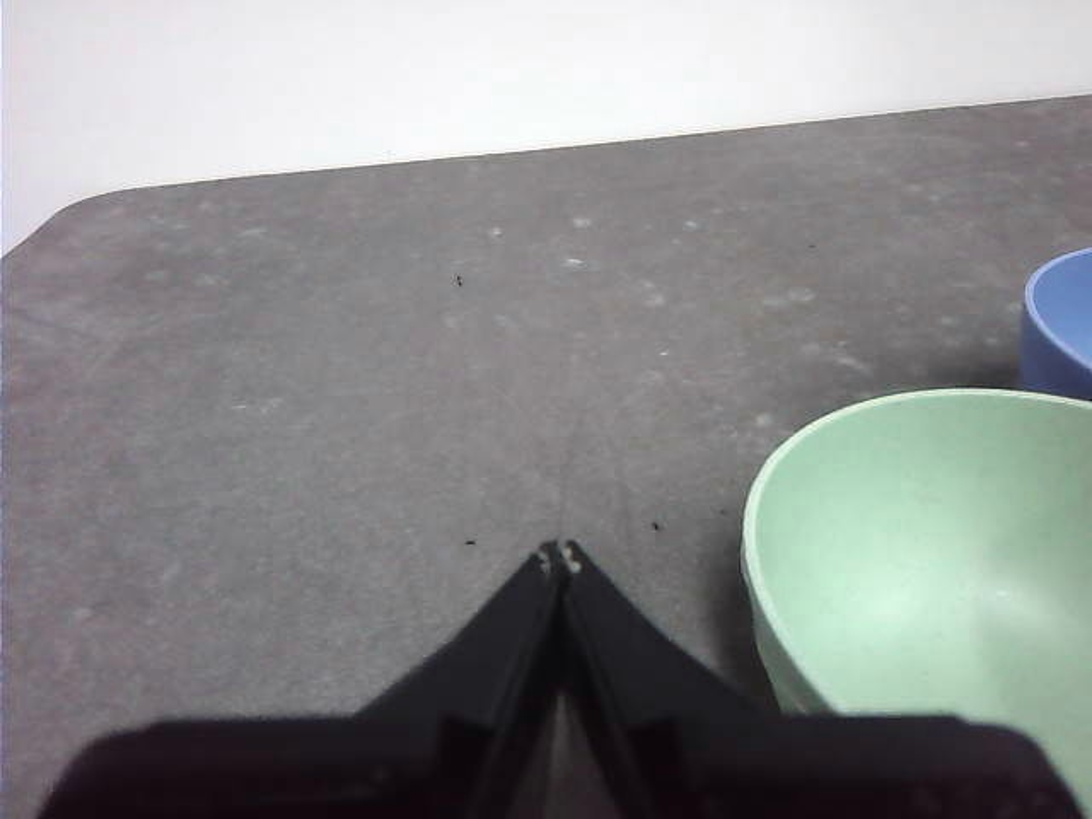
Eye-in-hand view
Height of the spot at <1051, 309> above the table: 6.1 cm.
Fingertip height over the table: 12.0 cm.
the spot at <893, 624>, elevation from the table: 1.7 cm.
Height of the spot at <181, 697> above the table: 0.0 cm.
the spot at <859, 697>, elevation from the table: 1.5 cm.
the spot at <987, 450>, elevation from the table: 6.0 cm.
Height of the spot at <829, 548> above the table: 4.3 cm.
